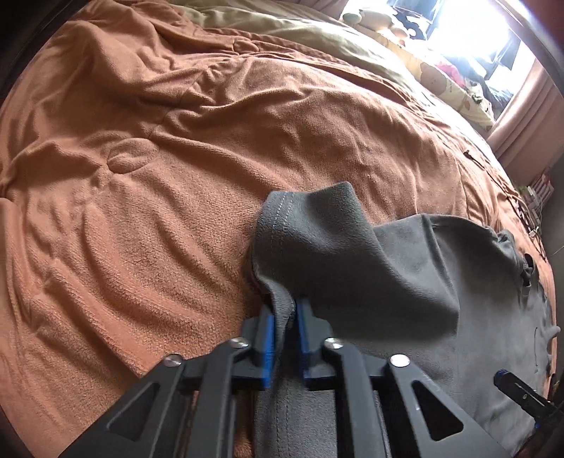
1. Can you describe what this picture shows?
A black gripper is at a dark grey garment spread on a rumpled orange-brown cover, with a bright window and some clutter in the background.
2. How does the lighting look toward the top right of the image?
It is very bright and overexposed there, with light coming in from a window.
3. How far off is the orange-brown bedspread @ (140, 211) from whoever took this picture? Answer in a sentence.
Its depth is about 12.5 cm.
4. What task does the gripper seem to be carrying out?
Folding or handling a garment
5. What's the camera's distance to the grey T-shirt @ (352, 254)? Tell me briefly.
Around 11.3 cm.
